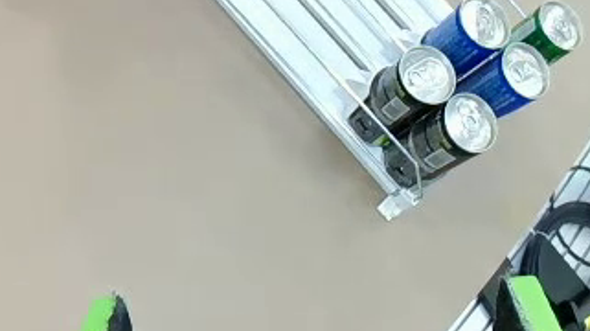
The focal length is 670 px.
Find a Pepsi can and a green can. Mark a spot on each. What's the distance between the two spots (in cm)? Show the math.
Pepsi can: at (511, 79), depth ≈ 53.7 cm
Green can: at (552, 30), depth ≈ 56.9 cm
Difference across the image ≈ 7.3 cm
Depth difference = 56.9 - 53.7 = 3.2 cm
Distance = sqrt(difference across the image^2 + depth difference^2) = sqrt(7.3^2 + 3.2^2) = 8.0 cm
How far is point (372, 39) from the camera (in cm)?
67.2
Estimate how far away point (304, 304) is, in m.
0.568
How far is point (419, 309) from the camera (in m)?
0.596
